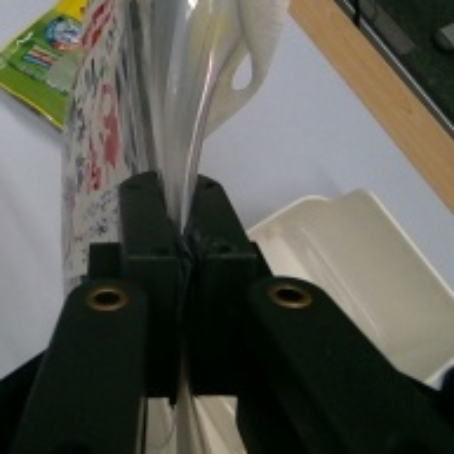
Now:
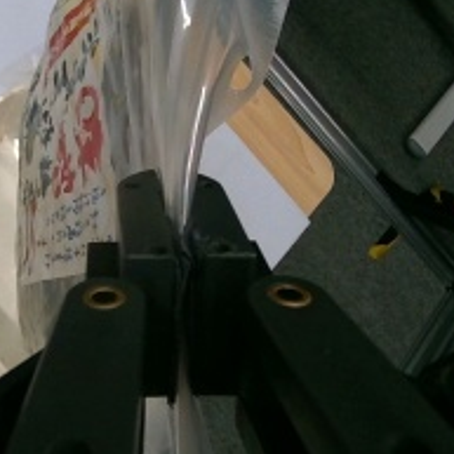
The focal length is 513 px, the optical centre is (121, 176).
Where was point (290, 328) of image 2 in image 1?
on the gripper
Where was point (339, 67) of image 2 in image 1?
out of view
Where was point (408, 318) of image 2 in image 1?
out of view
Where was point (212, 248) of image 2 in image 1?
on the gripper
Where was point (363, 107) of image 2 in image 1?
out of view
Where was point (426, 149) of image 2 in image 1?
out of view
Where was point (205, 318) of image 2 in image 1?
on the gripper
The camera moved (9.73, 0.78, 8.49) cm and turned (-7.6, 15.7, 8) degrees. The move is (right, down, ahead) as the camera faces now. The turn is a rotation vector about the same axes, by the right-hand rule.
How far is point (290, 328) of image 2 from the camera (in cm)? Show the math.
In image 1: it moves with the camera, so can't triangulate
Depth by eye: about 6.2 cm
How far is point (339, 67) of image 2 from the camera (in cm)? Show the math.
In image 1: out of view, so can't triangulate
Depth by eye: about 147.6 cm
